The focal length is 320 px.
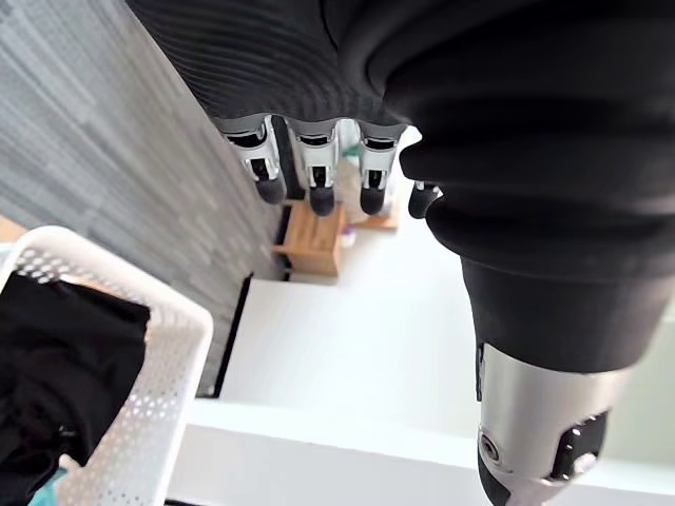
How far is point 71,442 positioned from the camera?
0.279 meters

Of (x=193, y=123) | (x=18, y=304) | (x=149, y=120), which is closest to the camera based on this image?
(x=18, y=304)

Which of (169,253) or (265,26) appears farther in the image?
(169,253)

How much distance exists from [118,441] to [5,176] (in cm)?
65.1

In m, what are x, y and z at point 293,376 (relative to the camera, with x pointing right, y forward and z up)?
(-0.258, 1.533, -0.540)

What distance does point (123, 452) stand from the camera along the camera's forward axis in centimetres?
32.9

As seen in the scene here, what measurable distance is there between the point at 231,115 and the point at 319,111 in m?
0.030

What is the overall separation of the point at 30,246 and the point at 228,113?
16.7 cm

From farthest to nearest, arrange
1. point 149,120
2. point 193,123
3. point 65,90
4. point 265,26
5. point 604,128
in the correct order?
point 193,123, point 149,120, point 65,90, point 265,26, point 604,128

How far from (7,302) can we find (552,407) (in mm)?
332

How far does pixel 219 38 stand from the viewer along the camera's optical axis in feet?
0.237

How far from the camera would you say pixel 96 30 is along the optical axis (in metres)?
0.787

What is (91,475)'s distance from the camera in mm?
320

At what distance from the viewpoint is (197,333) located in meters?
0.376

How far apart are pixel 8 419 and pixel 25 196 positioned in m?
0.669

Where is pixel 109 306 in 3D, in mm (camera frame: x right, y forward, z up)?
(-222, 296, -38)

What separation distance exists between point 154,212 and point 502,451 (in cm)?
120.8

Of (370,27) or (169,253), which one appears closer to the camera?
(370,27)

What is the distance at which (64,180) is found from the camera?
753mm

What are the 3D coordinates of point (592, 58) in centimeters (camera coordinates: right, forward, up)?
(2.8, 3.6, 2.4)

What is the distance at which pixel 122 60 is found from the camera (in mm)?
878

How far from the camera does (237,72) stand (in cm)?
8.2

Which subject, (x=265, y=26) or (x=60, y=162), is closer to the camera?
(x=265, y=26)
